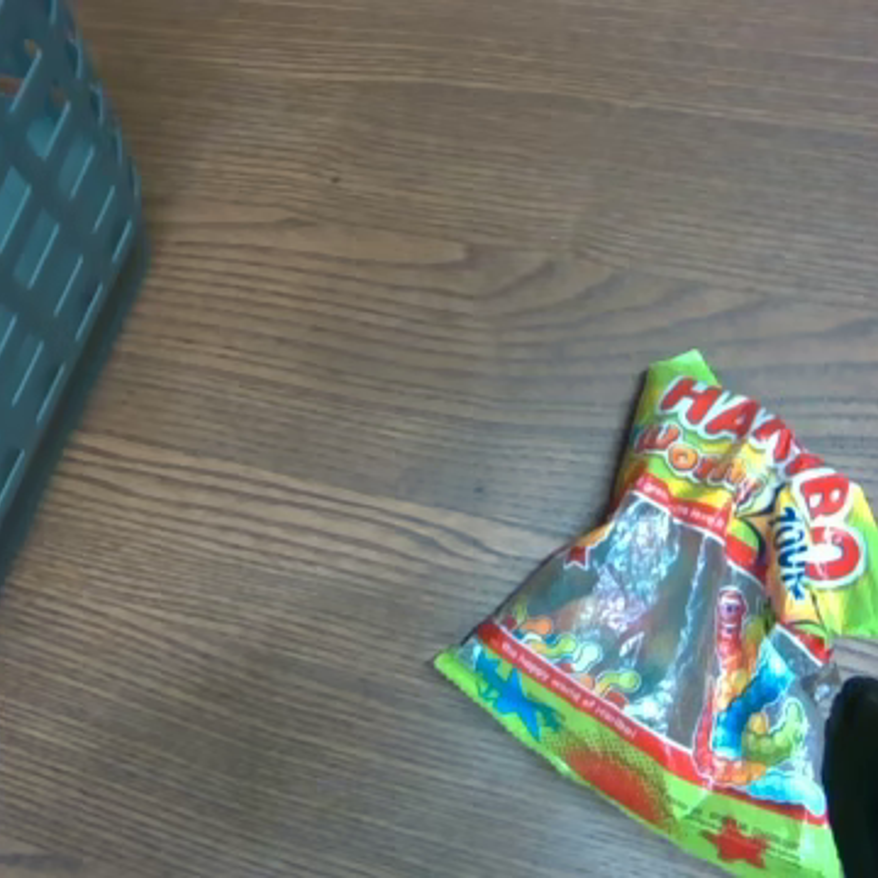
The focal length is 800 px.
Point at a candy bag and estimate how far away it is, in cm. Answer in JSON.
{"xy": [647, 662], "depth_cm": 26.7}
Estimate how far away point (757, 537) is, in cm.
27.2
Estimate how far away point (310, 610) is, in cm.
31.8
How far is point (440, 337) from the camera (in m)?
0.349
